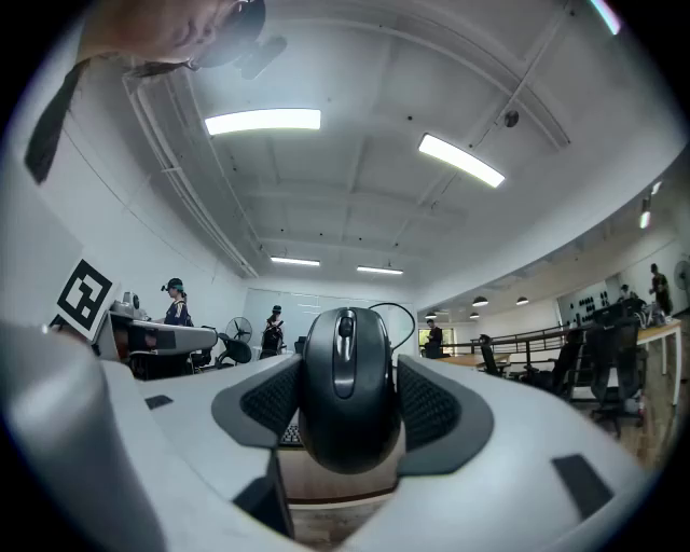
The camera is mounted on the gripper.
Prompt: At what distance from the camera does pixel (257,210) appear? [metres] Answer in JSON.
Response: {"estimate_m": 3.49}

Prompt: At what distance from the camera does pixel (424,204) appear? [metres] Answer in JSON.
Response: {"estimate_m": 3.18}

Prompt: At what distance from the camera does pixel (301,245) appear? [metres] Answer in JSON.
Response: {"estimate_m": 4.66}

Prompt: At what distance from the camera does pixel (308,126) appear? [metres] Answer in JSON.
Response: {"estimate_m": 1.27}

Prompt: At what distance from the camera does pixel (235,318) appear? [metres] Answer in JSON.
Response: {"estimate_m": 3.93}

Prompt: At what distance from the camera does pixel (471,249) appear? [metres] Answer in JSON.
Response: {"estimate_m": 3.14}

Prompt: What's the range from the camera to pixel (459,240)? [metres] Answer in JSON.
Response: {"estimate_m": 3.51}

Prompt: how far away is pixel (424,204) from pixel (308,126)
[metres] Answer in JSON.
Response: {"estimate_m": 2.79}

